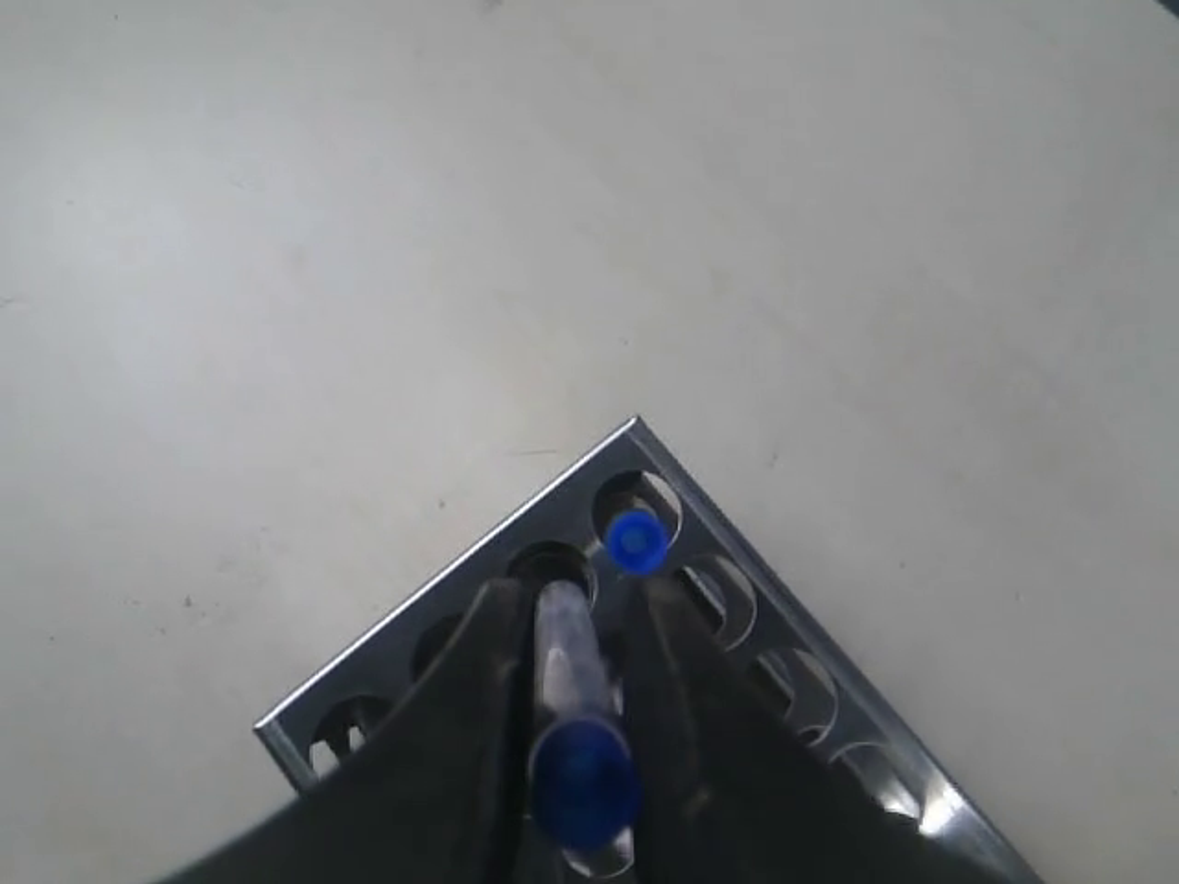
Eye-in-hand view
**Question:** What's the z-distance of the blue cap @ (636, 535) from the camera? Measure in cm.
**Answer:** Around 17.2 centimetres.

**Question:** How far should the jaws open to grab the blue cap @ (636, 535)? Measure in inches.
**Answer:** Around 0.5 inches.

